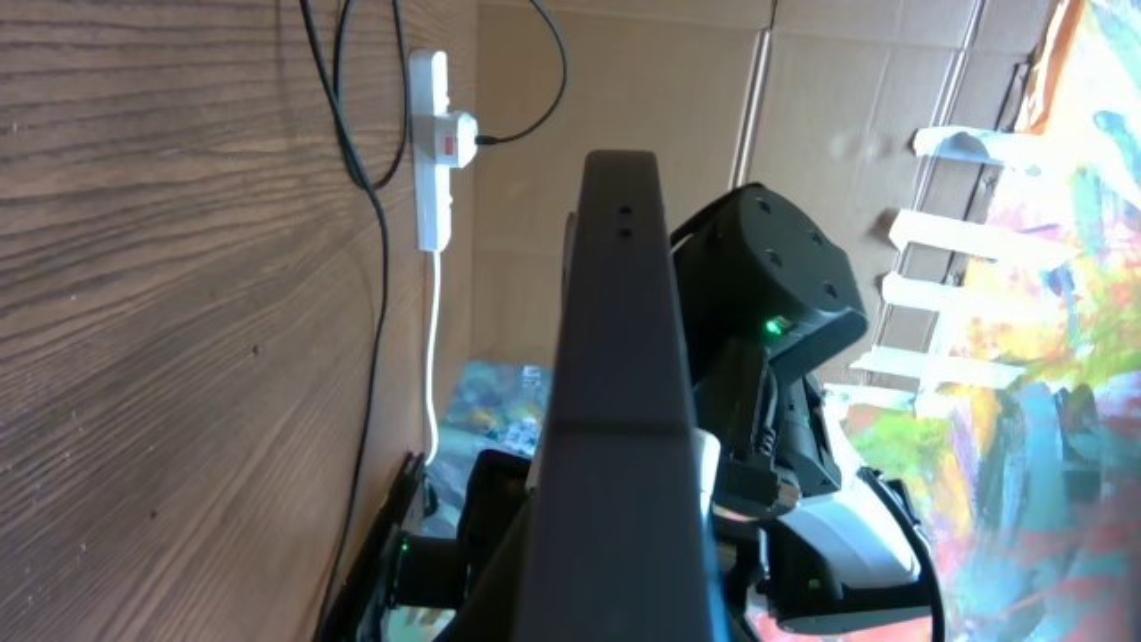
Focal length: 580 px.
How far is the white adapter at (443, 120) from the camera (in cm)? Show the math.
True size ≈ 19.3 cm
Endpoints: (439, 51), (450, 236)
Size in pixels = √((450 - 439)² + (236 - 51)²) = 185 px
Depth = focal length · true size / size in pixels = 580 · 19.3 / 185 = 60.5 cm
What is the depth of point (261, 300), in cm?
31.8
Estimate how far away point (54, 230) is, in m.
0.187
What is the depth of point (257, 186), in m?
0.304
